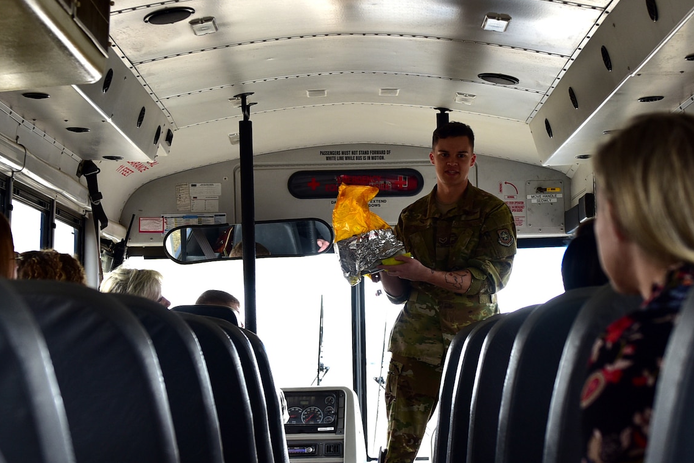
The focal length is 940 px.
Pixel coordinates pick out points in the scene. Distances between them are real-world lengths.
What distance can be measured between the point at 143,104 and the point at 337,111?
1.95 meters

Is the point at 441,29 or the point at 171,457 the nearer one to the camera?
the point at 171,457

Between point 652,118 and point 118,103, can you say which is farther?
point 118,103

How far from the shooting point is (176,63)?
5959 mm

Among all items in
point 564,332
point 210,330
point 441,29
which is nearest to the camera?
point 564,332

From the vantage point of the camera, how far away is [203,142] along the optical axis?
8017 millimetres

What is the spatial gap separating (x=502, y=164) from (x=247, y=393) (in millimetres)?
6467

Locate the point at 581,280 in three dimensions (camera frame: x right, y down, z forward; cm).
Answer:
(59, 13, 245)

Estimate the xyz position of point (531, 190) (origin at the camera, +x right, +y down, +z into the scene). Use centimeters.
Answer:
(167, -37, 876)

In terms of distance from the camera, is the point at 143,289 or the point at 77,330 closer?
the point at 77,330

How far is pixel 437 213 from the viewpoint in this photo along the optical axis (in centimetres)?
464

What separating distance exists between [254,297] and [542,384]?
532cm

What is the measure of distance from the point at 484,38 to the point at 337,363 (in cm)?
328

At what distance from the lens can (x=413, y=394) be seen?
14.8 feet

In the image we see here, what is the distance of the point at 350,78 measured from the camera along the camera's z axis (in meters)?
6.95

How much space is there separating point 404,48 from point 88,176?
2800mm

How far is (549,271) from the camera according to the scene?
8.74 metres

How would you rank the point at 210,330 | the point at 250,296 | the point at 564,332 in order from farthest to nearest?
the point at 250,296 > the point at 210,330 > the point at 564,332

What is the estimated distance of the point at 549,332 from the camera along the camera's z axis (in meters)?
1.97

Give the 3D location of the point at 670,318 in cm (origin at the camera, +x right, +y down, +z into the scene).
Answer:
(43, 12, 130)

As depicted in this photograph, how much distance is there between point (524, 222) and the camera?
866 centimetres

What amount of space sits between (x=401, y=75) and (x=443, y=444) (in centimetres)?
371

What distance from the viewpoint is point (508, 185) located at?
8.76 m
